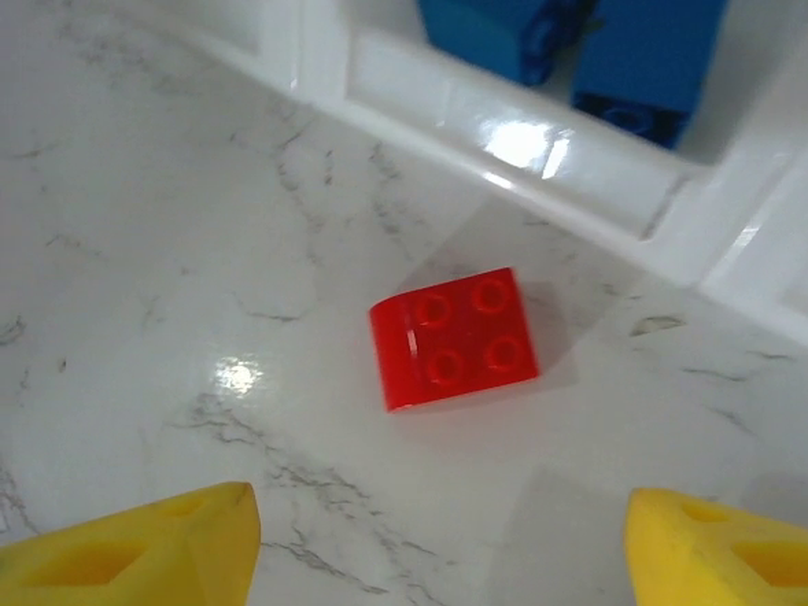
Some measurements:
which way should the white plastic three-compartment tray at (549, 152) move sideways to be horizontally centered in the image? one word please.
left

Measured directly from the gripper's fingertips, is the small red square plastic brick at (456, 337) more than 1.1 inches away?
yes

